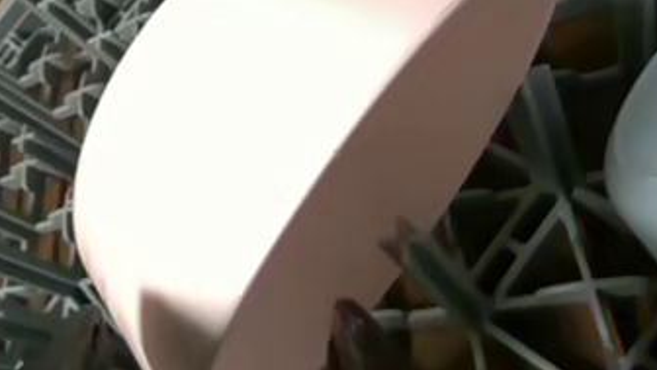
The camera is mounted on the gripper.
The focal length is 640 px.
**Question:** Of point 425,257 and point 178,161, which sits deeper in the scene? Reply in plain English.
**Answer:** In terms of distance to the camera, between point 425,257 and point 178,161 the larger belongs to point 425,257.

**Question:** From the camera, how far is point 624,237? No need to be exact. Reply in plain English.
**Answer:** From the viewpoint of this photo, point 624,237 is 22 cm away.

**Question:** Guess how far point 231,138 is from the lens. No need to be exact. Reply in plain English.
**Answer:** The camera is separated from point 231,138 by 9 cm.

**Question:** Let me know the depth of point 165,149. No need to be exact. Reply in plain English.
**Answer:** The range from the camera to point 165,149 is 10 cm.

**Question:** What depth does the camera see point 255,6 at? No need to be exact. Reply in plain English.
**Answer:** In camera coordinates, point 255,6 has a depth of 10 cm.

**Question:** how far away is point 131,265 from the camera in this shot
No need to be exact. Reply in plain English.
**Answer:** Point 131,265 is at a depth of 10 cm.

